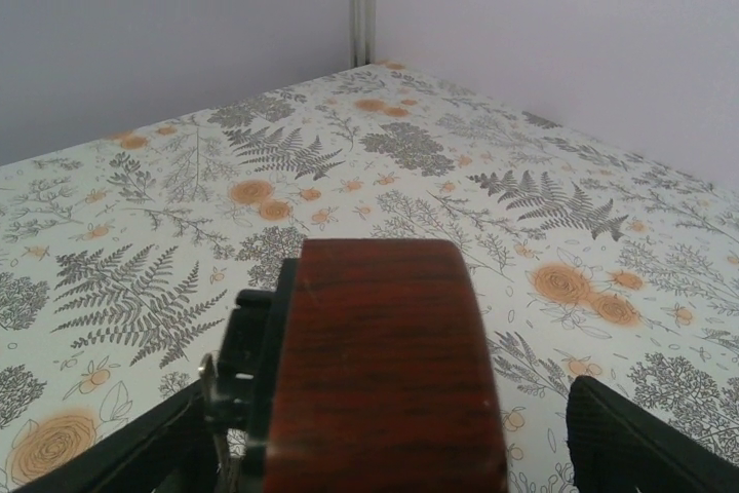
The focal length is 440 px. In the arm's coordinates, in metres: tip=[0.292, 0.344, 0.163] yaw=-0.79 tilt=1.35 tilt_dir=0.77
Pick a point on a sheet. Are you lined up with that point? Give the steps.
Sheet: pixel (649, 276)
Where the gripper would land if lowered straight down: (398, 407)
Error right in the picture ≈ 0.208 m
Error up in the picture ≈ 0.215 m
Picture right, in the arm's axes = (cos(yaw), sin(yaw)) = (cos(-0.79), sin(-0.79)) = (0.704, -0.710)
Picture up, in the arm's axes = (-sin(yaw), cos(yaw)) = (0.710, 0.704)
Move = error right × picture right + error up × picture up = 0.208 × (0.704, -0.710) + 0.215 × (0.710, 0.704) = (0.299, 0.004) m
Target = tip + move = (0.292, 0.344) + (0.299, 0.004) = (0.591, 0.348) m
Distance to move = √(0.299² + 0.004²) = 0.299 m
Lined up (within 0.02 m)? 0.299 ≥ 0.02, so no
